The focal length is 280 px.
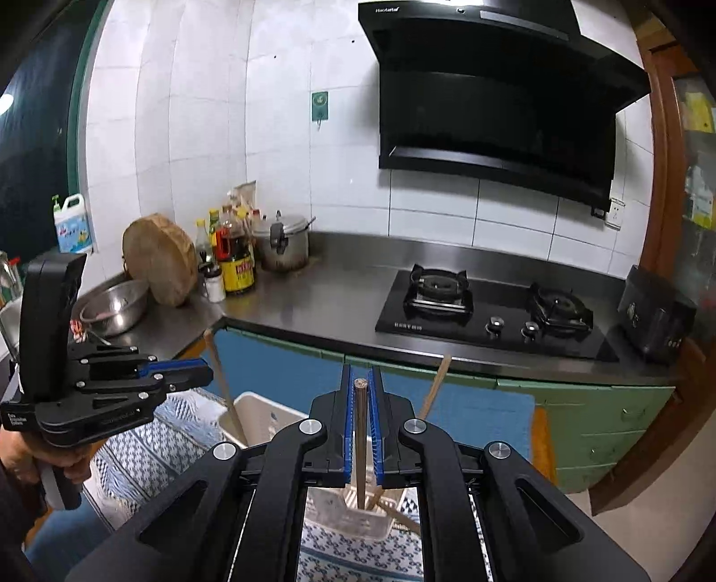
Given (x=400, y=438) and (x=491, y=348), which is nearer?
(x=400, y=438)

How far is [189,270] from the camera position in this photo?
0.694 metres

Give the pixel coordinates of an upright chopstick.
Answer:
(360, 443)

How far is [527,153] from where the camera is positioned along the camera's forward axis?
693mm

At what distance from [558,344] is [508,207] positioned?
1.744 ft

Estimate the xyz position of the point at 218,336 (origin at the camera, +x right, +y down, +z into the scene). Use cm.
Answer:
(-32.7, 7.6, 59.2)

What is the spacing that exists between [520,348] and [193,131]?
126.2cm

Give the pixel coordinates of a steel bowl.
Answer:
(114, 306)

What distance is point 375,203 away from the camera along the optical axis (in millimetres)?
1008

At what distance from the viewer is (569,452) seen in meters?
0.625

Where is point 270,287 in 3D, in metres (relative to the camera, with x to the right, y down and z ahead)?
(-0.293, -0.059, 0.912)

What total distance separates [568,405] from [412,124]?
98.0cm

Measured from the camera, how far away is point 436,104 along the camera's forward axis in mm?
704

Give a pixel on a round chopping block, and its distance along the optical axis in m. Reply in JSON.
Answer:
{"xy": [159, 259], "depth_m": 0.692}

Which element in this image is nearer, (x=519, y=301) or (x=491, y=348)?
(x=491, y=348)

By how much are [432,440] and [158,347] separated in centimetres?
76.2

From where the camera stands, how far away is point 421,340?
656mm

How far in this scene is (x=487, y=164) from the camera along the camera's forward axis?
77.3cm

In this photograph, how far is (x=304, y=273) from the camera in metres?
1.012

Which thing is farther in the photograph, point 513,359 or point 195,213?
point 195,213
